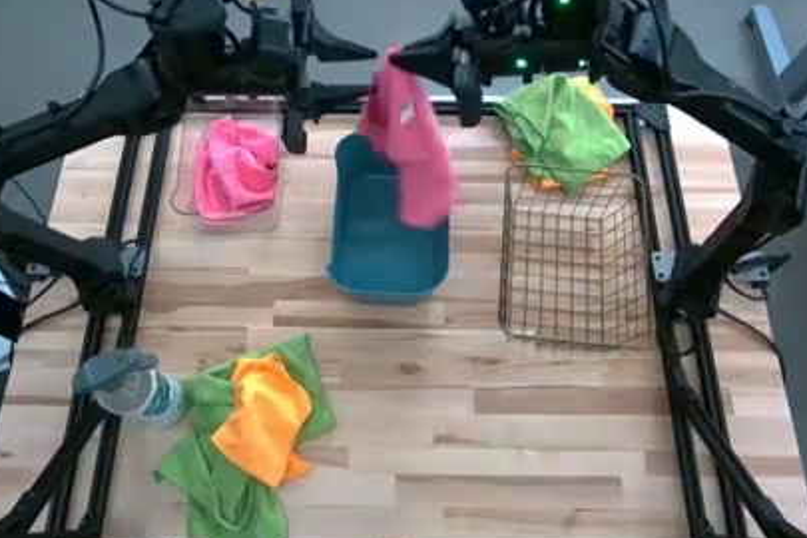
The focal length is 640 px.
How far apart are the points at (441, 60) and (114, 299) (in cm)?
63.0
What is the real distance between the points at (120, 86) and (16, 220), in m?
0.24
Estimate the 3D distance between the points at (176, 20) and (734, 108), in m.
0.54
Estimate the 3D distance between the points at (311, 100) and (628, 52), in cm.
31.4
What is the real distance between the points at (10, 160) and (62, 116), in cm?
6.7
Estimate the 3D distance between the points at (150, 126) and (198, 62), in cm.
9.1
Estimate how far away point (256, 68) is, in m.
0.65
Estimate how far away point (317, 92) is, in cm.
67.6
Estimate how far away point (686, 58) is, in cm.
59.2
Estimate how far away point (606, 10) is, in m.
0.57
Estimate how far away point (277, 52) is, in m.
0.63
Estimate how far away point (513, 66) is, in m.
0.63
